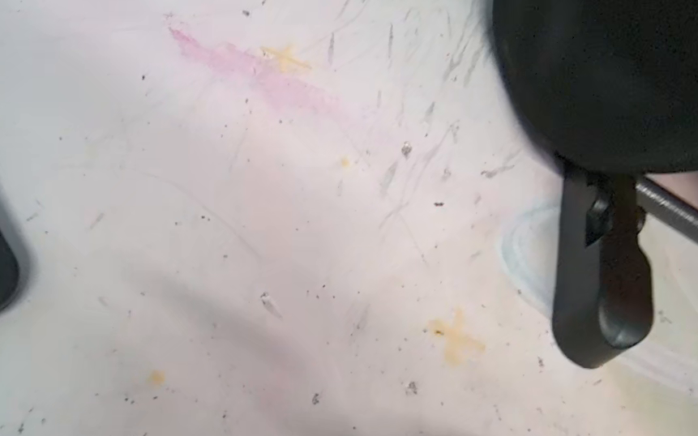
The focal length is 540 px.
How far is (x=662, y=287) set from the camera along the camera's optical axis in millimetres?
267

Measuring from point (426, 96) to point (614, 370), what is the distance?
0.142 m

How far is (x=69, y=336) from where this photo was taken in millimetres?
152

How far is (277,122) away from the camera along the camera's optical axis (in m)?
0.225

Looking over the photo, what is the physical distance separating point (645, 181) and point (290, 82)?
0.187 m

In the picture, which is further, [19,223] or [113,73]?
[113,73]

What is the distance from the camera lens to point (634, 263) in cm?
22.7

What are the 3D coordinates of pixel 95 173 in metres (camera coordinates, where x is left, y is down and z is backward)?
(0.085, -0.013, -0.182)

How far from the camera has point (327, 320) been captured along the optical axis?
0.617 ft

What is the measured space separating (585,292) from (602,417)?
47 mm

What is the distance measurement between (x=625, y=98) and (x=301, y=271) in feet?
0.505

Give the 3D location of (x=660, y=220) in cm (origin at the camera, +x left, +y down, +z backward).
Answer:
(-16.1, 0.4, -29.3)

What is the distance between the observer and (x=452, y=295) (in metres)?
0.215

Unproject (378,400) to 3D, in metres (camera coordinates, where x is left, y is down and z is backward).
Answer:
(-0.010, 0.059, -0.179)

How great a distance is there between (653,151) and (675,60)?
32 millimetres

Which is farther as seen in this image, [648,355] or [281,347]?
[648,355]

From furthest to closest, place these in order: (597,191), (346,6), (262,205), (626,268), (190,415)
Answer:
(346,6), (597,191), (626,268), (262,205), (190,415)

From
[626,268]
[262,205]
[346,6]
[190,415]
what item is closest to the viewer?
[190,415]

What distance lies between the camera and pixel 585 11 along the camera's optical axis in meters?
0.261

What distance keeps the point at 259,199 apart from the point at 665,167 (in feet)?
0.531

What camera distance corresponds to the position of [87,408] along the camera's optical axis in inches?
5.66

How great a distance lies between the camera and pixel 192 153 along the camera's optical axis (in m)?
0.202

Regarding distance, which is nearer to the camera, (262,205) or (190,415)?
(190,415)
